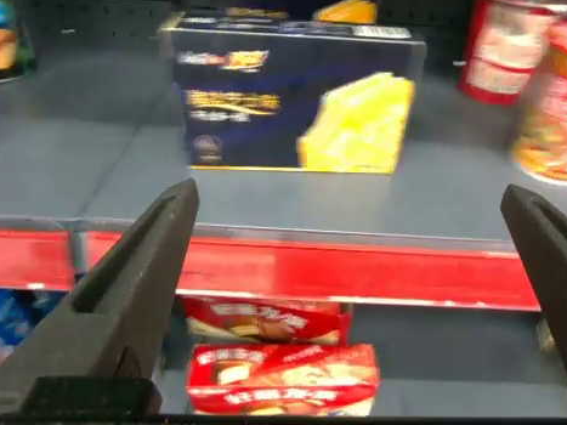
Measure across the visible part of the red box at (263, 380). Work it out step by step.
Real size ≈ 23.8 cm
Endpoints: (187, 380), (379, 380)
Size in the image = 379 − 187 = 192 px
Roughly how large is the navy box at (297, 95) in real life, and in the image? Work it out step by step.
Real size ≈ 15.5 cm
Endpoints: (180, 91), (412, 99)
Size in the image = √((412 − 180)² + (99 − 91)²) = 232 px
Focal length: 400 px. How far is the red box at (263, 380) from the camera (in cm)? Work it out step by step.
Distance from the camera = focal length × real size / size in the image = 400 × 23.8 / 192 = 49.6 cm
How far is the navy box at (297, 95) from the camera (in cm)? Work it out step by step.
Distance from the camera = focal length × real size / size in the image = 400 × 15.5 / 232 = 26.7 cm
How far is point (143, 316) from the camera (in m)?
0.085
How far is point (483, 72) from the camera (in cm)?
41.3
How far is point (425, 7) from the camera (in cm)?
43.2
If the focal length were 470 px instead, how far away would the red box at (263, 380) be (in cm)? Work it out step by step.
Distance from the camera = focal length × real size / size in the image = 470 × 23.8 / 192 = 58.3 cm
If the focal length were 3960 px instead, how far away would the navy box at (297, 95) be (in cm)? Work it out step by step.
Distance from the camera = focal length × real size / size in the image = 3960 × 15.5 / 232 = 264.6 cm
